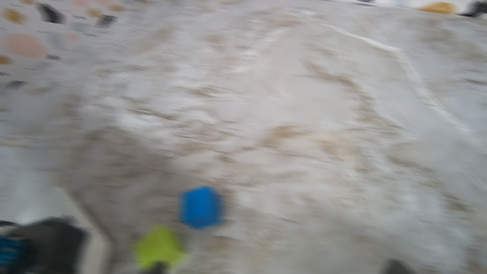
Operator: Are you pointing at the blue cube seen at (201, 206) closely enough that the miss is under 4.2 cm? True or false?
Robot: false
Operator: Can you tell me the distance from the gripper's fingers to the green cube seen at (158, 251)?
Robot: 16.6 cm
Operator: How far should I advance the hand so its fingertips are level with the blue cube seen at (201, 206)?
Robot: 11.7 cm
